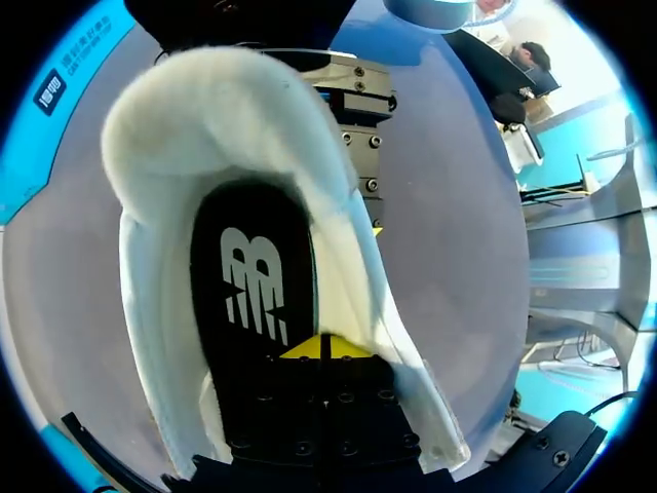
depth to the spot at pixel (360, 129) - 0.08m
distance camera to the spot at pixel (385, 219) - 0.16m
which nearer the spot at pixel (376, 179) vs the spot at pixel (468, 155) - the spot at pixel (376, 179)
the spot at pixel (305, 301) depth estimate - 0.11m
camera depth of the spot at pixel (500, 227) - 0.20m
straight-line distance the spot at pixel (360, 129) to the spot at pixel (385, 219) - 0.09m
the spot at pixel (359, 174) camera depth - 0.09m
the spot at pixel (468, 155) to the spot at pixel (305, 301) straight line - 0.24m
